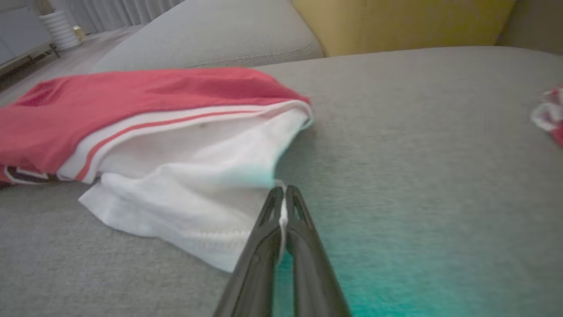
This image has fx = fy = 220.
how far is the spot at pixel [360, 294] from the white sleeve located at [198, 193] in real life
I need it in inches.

3.2 in

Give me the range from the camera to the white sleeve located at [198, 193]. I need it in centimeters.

10.2 cm

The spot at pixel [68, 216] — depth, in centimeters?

12.0 cm

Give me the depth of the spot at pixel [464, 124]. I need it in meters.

0.144 m

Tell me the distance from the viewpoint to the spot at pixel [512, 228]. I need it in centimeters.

9.4 cm

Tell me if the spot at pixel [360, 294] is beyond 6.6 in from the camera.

no

